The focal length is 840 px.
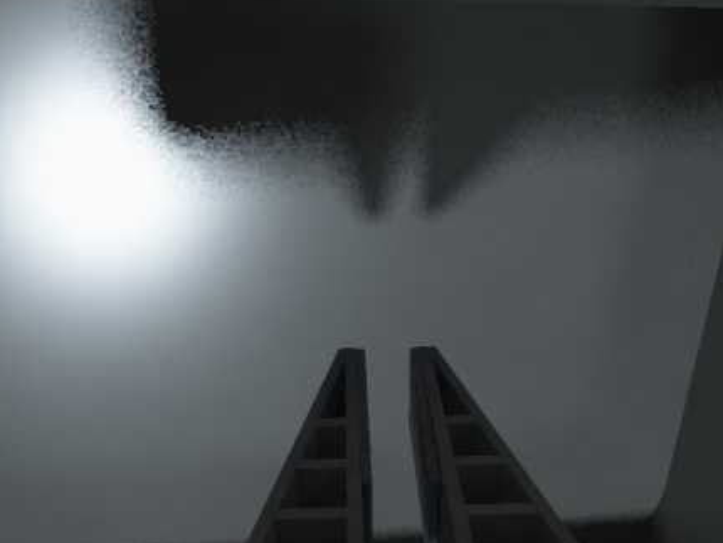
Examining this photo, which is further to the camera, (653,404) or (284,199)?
(653,404)

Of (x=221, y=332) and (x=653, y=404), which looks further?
(x=653, y=404)

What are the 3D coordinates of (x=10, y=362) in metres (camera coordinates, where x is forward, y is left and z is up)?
(0.164, 0.069, -0.018)

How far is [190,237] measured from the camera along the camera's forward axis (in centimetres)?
15.9

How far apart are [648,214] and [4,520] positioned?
0.151 meters

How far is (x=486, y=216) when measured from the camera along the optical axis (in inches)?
6.52

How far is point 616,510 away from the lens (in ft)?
0.674

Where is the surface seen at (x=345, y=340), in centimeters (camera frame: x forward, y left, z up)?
(17.3, 0.3, -1.4)

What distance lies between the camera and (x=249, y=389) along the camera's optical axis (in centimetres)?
17.5

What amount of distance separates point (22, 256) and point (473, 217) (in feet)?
0.282

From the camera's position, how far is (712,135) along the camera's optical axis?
0.165m

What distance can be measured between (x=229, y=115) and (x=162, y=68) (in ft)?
0.046

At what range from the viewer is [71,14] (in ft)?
0.454

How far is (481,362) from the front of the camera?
0.181 m

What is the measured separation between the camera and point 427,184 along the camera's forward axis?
16.1cm

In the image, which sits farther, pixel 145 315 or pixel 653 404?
pixel 653 404

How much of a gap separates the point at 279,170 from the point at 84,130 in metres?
0.035
